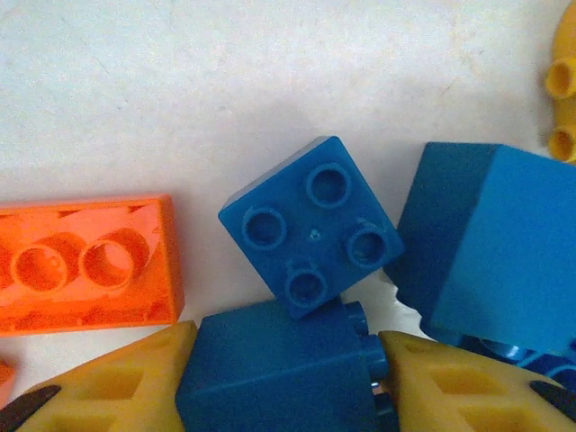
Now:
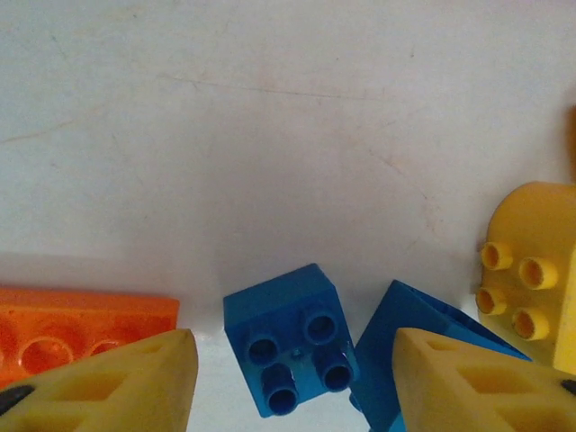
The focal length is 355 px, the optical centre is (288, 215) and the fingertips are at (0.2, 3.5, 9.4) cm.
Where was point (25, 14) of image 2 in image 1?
out of view
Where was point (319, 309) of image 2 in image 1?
[321, 163]
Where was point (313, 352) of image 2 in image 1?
[334, 228]
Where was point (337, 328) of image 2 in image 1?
[351, 183]
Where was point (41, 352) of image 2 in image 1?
[34, 262]
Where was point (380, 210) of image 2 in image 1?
[394, 52]
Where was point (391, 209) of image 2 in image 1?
[408, 48]
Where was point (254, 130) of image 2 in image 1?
out of view
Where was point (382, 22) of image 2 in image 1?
out of view
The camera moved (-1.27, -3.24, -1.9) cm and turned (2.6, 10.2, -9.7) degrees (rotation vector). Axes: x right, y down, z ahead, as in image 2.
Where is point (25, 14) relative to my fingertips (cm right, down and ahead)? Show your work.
Match in image 1: out of view, so can't triangulate
Depth by eye ~ 8.6 cm
Right of the camera = (x - centre x) * depth / focal length = (25 - 288) * 8.6 / 355 = -6.4 cm
Down from the camera = (y - centre y) * depth / focal length = (14 - 215) * 8.6 / 355 = -4.9 cm
From the fingertips = (right, down, depth) - fingertips = (-6.4, -4.9, 8.6) - (0.2, 3.5, 9.4) = (-6.6, -8.4, -0.8) cm
Between the fingers? no
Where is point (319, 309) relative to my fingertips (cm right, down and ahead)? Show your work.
Match in image 1: (321, 163)
Lens distortion: small
Corrected for the turn = (321, 163) rotated by (-2.6, -10.2, 9.7) degrees = (265, 180)
Shift in y = 180 - 309 = -129 px
Pixels from centre = 180 - 215 = -35 px
Depth = (focal length * move down - pixels from centre * move ahead) / shift = (355 * (-3.24) - (-35) * (-1.9)) / (-129) = (-1150.2 - 66.5) / (-129) = -1216.7 / (-129) = 9.4 cm
Right of the camera = (x - centre x) * depth / focal length = (319 - 288) * 9.4 / 355 = 0.8 cm
Down from the camera = (y - centre y) * depth / focal length = (309 - 215) * 9.4 / 355 = 2.5 cm
From the fingertips = (right, down, depth) - fingertips = (0.8, 2.5, 9.4) - (0.2, 3.5, 9.4) = (0.6, -1.0, 0.0) cm
Between the fingers? maybe
